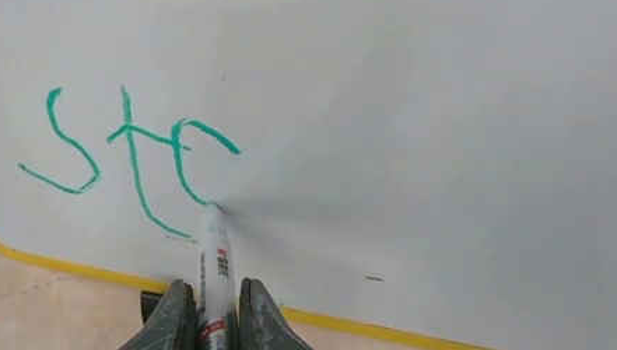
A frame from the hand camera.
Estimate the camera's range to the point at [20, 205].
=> 23.9 centimeters
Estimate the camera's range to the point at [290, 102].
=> 18.6 centimeters
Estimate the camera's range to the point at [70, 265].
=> 25.3 centimeters
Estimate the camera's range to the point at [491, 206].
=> 19.3 centimeters
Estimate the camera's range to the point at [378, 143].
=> 18.8 centimeters
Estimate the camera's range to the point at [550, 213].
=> 19.0 centimeters
